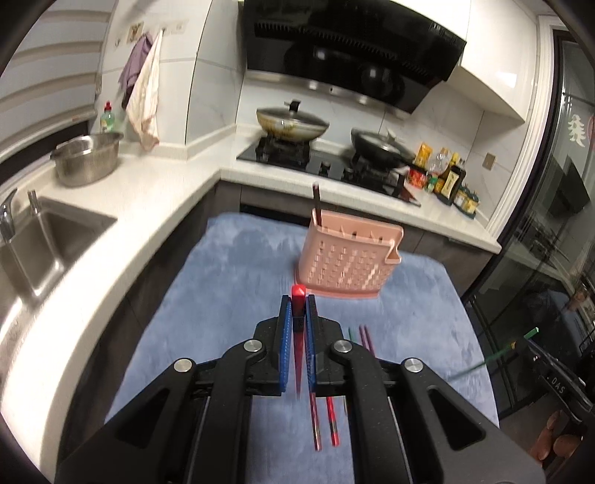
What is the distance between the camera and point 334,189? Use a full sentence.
In this image, the depth of point 334,189 is roughly 748 millimeters.
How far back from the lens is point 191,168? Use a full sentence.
Along the camera's viewing axis, point 191,168 is 638 millimeters out.
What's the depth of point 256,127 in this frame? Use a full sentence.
In camera coordinates, point 256,127 has a depth of 1145 millimeters.
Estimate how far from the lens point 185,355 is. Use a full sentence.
Point 185,355 lies at roughly 278 millimeters from the camera.
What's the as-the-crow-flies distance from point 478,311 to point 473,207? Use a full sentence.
Measured in 3D, the distance from point 478,311 to point 473,207 is 578 millimeters.
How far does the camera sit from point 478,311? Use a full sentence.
The z-distance from the camera to point 478,311 is 945 millimeters.
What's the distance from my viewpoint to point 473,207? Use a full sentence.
Measured from the camera, point 473,207 is 981 millimeters away.
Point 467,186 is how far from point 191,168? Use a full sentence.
Measured in 3D, the distance from point 191,168 to point 467,186 is 1400 millimeters.
